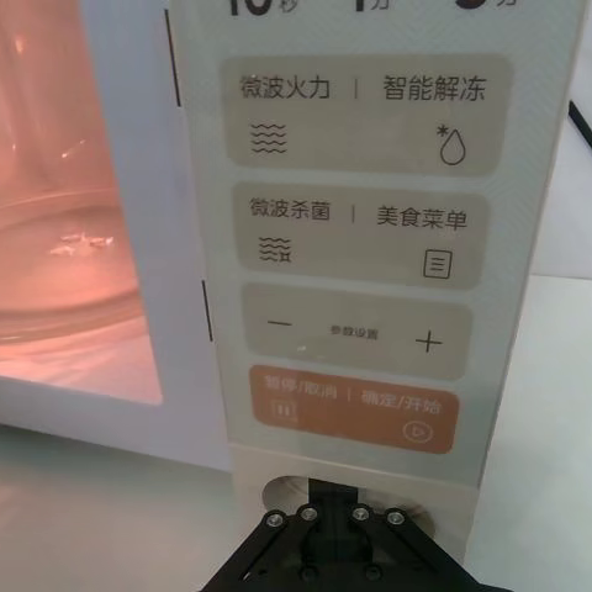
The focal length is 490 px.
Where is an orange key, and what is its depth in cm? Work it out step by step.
Location: (350, 410)
Opposite edges: (252, 395), (456, 424)
Size in pixels = sqrt((456 - 252)^2 + (424 - 395)^2) = 206 px
Real size: about 5.9 cm
Depth = focal length * real size / size in pixels = 490 * 5.9 / 206 = 14.0 cm
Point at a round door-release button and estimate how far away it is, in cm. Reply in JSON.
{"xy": [284, 493], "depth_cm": 17.4}
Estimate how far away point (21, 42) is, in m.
0.41
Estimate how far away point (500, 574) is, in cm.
18.7
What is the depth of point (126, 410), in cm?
20.5
